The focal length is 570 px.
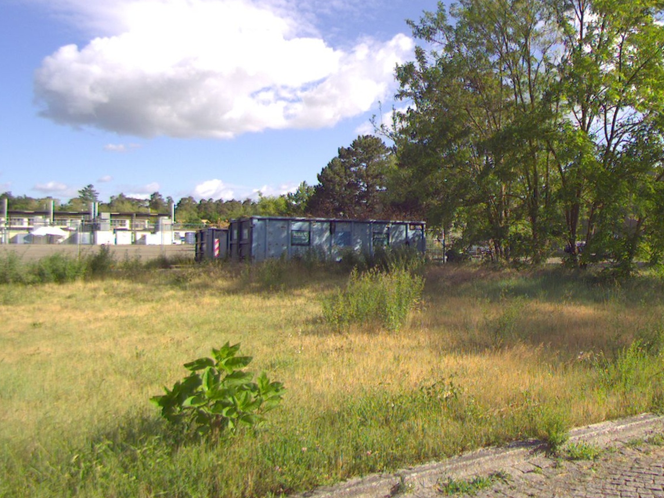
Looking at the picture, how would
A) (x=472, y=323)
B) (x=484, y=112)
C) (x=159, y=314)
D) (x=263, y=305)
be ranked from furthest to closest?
(x=484, y=112)
(x=263, y=305)
(x=159, y=314)
(x=472, y=323)

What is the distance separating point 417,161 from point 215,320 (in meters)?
9.66

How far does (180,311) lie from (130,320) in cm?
88

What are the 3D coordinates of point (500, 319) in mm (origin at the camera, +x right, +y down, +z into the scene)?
(2231, 906, 7379)

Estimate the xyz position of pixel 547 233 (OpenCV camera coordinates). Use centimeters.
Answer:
(643, -44, 1640)

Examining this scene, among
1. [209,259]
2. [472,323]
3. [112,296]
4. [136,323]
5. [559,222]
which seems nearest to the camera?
[472,323]

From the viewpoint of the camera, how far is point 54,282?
46.5 feet

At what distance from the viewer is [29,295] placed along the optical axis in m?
12.7

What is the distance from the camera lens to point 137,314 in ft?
34.0

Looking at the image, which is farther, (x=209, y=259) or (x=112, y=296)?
(x=209, y=259)

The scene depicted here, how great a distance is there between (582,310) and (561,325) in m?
1.34

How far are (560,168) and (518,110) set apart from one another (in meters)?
2.03

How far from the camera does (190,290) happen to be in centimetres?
1300

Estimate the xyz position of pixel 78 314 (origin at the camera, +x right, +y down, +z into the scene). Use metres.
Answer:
(-4.32, 1.07, 10.70)

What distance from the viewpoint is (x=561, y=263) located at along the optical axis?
15628 mm

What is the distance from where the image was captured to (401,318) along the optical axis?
28.6ft

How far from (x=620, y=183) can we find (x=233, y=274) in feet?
32.1

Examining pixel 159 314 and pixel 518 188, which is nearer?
pixel 159 314

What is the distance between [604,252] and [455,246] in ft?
17.9

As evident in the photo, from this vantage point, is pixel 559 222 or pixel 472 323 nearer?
pixel 472 323

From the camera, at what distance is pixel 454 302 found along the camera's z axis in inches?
430

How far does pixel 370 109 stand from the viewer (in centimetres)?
2127

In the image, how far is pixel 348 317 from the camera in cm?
880
